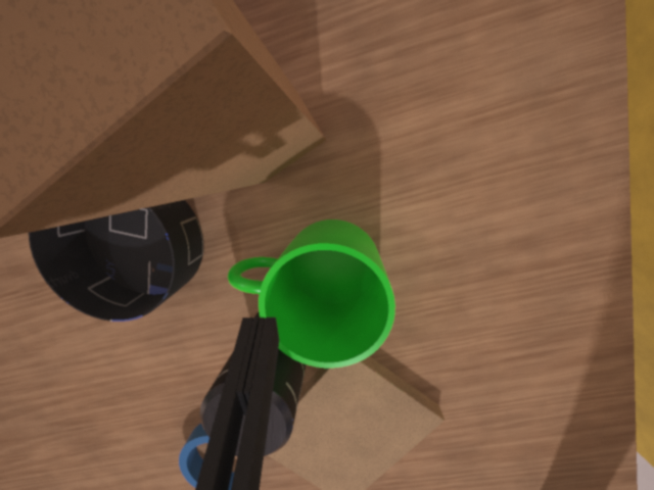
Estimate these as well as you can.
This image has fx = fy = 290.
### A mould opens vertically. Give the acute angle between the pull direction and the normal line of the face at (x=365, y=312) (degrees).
89°

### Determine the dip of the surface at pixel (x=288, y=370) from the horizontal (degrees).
90°

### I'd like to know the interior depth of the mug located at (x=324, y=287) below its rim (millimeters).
92 mm

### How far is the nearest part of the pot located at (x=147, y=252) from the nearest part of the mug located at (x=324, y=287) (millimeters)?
47 mm

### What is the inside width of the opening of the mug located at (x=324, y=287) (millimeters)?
86 mm

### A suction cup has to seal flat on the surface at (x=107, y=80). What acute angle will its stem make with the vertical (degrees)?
0°

